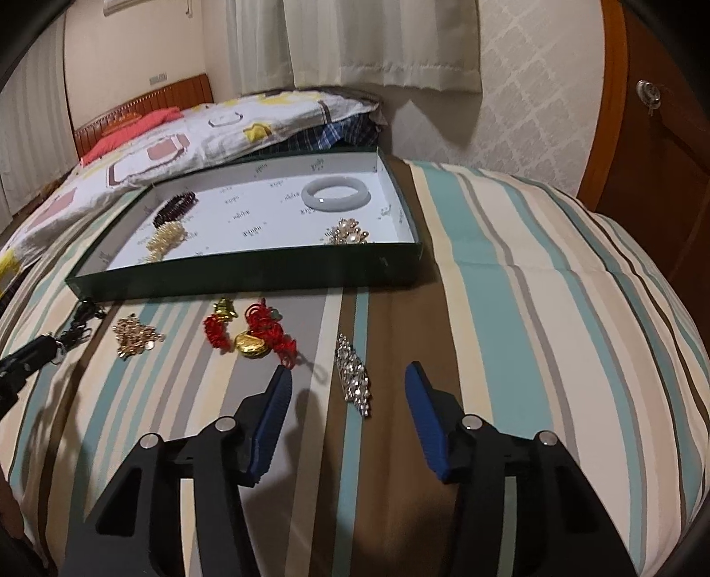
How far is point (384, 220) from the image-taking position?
0.235 metres

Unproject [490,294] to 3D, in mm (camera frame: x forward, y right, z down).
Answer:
(170, 100, -7)

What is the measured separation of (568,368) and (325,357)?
6.08 inches

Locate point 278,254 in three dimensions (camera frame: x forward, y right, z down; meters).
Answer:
(0.156, -0.040, -0.030)

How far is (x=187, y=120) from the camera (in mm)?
885

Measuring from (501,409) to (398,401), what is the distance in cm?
5.6

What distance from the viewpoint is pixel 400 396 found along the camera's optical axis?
5.03 inches

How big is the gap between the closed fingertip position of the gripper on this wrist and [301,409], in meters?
0.028

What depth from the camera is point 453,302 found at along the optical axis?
16.5 centimetres

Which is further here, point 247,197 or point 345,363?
point 247,197

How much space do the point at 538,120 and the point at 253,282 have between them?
0.772 metres

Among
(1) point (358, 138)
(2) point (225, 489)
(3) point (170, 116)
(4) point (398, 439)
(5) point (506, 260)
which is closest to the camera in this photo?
(2) point (225, 489)

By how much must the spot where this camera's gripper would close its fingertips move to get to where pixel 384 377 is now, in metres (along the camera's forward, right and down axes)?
(0.007, 0.018, 0.001)

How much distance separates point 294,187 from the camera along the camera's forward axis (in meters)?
0.292

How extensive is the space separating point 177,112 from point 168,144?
1.547 metres

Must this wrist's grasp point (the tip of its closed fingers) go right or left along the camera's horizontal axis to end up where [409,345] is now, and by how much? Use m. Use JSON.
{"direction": "right", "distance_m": 0.034}

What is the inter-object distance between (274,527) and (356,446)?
0.055 m

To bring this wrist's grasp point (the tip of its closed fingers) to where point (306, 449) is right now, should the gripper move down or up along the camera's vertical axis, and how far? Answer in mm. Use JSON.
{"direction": "down", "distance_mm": 30}

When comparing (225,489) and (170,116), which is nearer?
(225,489)

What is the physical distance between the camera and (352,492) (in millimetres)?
97

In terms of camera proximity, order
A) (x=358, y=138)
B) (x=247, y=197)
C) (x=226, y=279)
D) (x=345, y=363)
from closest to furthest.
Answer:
(x=345, y=363), (x=226, y=279), (x=247, y=197), (x=358, y=138)

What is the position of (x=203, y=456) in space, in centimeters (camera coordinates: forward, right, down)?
(5.8, -4.0, 4.2)

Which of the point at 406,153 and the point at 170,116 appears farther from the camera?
the point at 170,116

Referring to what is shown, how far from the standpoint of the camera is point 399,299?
172mm

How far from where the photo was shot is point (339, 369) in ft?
0.459

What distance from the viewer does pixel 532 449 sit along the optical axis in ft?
0.197

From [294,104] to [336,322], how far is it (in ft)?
2.889
